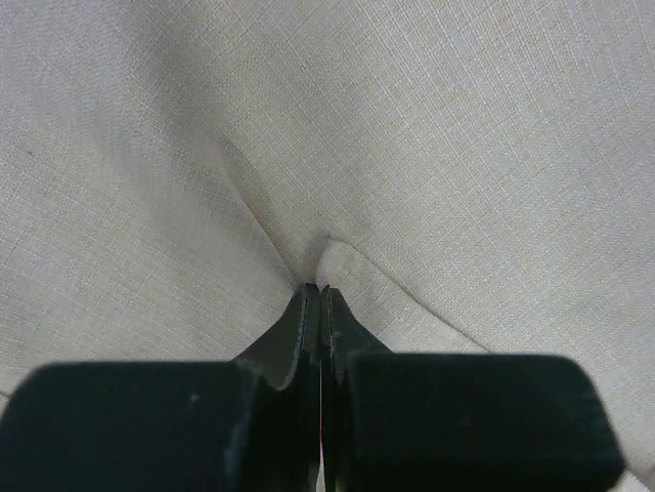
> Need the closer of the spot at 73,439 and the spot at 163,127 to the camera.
Pretty sure it's the spot at 73,439.
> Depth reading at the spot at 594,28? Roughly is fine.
Around 14 cm.
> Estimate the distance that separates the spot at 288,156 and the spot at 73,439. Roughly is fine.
They're about 12 cm apart.
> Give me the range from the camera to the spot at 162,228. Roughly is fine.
The camera is 15 cm from the spot at 162,228.
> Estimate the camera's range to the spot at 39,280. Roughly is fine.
Somewhere near 15 cm.
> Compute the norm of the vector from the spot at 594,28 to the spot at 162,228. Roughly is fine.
~17 cm
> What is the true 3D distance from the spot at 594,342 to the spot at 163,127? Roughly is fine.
Around 19 cm, point to point.
